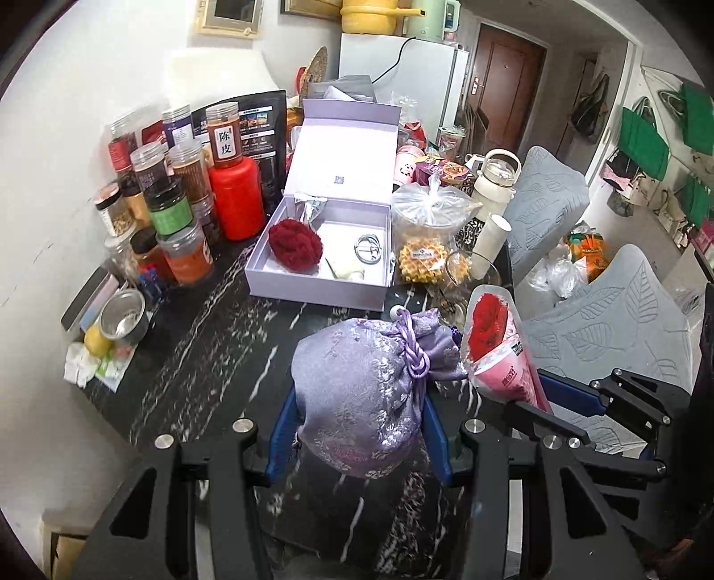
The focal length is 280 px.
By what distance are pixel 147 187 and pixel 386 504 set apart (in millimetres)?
578

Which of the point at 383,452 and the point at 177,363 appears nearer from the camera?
the point at 383,452

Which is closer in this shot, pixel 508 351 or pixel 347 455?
pixel 347 455

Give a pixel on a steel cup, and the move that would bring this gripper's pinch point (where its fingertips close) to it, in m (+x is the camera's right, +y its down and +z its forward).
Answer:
(122, 312), offset (-0.407, -0.016, 0.220)

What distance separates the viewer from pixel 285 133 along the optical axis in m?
0.483

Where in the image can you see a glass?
[469, 272]

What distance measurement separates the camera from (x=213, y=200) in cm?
43.5

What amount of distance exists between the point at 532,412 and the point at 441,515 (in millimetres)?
246

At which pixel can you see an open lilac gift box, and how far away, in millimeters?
[321,285], 403 millimeters

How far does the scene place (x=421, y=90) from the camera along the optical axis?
2.696 ft

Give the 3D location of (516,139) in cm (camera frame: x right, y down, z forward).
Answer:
(226.3, -227.8, 285.0)

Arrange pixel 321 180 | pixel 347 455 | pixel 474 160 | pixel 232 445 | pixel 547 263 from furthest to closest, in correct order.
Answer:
pixel 547 263 → pixel 474 160 → pixel 321 180 → pixel 347 455 → pixel 232 445

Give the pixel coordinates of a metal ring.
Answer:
(366,249)

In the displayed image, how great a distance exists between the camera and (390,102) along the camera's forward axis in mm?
692

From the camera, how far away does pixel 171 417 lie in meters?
0.293

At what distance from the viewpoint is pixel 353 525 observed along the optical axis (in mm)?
241

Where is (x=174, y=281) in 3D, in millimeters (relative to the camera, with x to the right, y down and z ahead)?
(-333, -38, 426)

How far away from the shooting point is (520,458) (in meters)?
0.061

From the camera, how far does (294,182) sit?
525 mm

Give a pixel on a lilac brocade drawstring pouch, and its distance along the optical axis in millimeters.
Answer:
(366,388), 88 millimeters

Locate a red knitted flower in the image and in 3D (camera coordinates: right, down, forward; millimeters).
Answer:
(294, 243), at (-102, -98, 443)

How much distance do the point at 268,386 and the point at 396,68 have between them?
45.10 inches

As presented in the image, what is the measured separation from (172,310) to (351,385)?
44.4 cm
